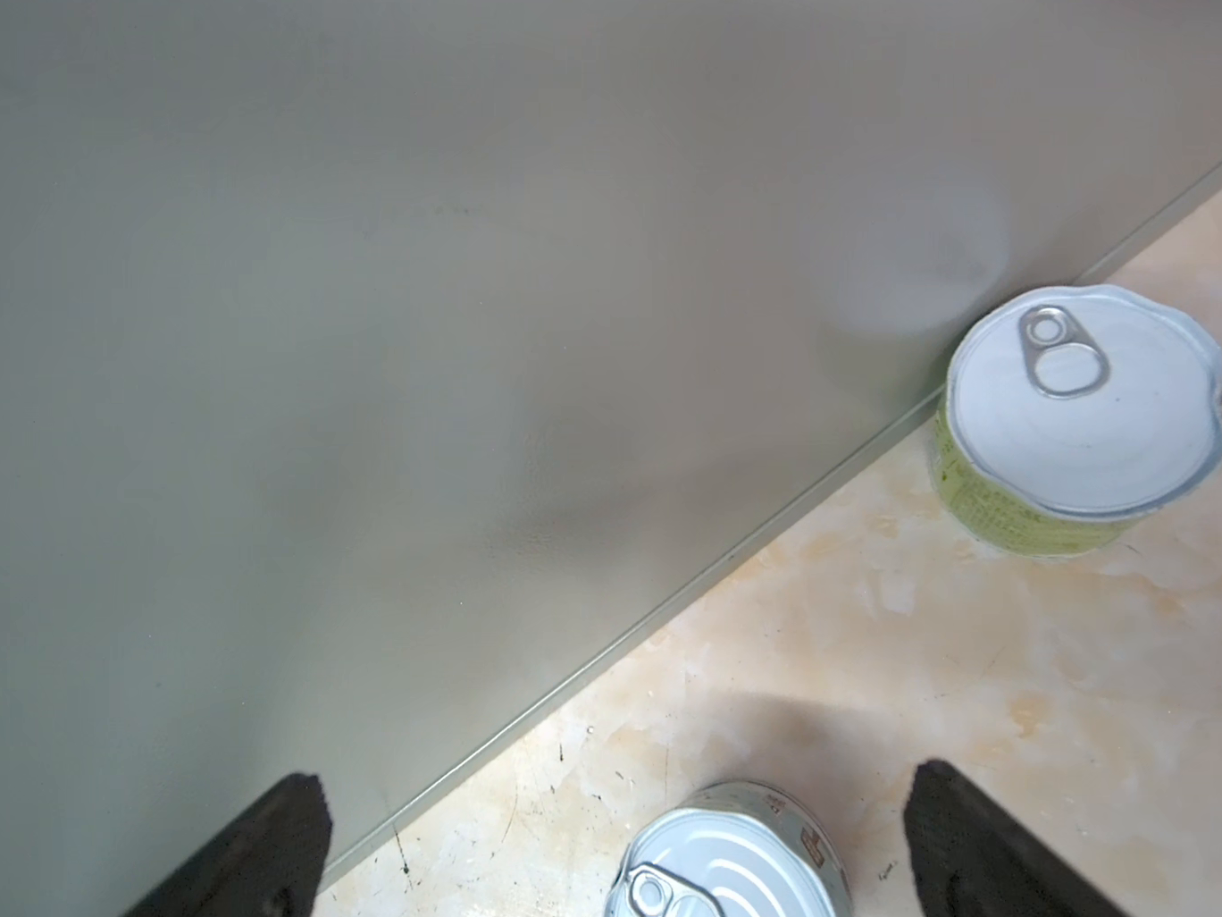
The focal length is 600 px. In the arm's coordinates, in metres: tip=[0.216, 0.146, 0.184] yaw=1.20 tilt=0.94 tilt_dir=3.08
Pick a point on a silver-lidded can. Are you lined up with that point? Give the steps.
Silver-lidded can: pixel (731, 904)
Going straight down, the gripper lands at: (774, 754)
Offset right in the image ≈ -0.009 m
Offset up in the image ≈ -0.038 m
Image right, in the arm's axes = (cos(yaw), sin(yaw)) = (cos(1.20), sin(1.20)) = (0.362, 0.932)
Image up, in the arm's axes = (-sin(yaw), cos(yaw)) = (-0.932, 0.362)
Move = offset right · image right + offset up · image up = -0.009 · (0.362, 0.932) + (-0.038) · (-0.932, 0.362) = (0.032, -0.022) m
Target = tip + move = (0.216, 0.146) + (0.032, -0.022) = (0.248, 0.124) m
Distance to move = √(0.032² + (-0.022)²) = 0.039 m
Lined up (within 0.02 m)? 0.039 ≥ 0.02, so no
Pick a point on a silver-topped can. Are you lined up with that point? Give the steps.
Silver-topped can: pixel (1082, 427)
Going straight down, the gripper lands at: (774, 754)
Offset right in the image ≈ 0.113 m
Offset up in the image ≈ 0.088 m
Image right, in the arm's axes = (cos(yaw), sin(yaw)) = (cos(1.20), sin(1.20)) = (0.362, 0.932)
Image up, in the arm's axes = (-sin(yaw), cos(yaw)) = (-0.932, 0.362)
Move = offset right · image right + offset up · image up = 0.113 · (0.362, 0.932) + 0.088 · (-0.932, 0.362) = (-0.041, 0.137) m
Target = tip + move = (0.216, 0.146) + (-0.041, 0.137) = (0.175, 0.283) m
Distance to move = √((-0.041)² + 0.137²) = 0.143 m
Lined up (within 0.02 m)? 0.143 ≥ 0.02, so no
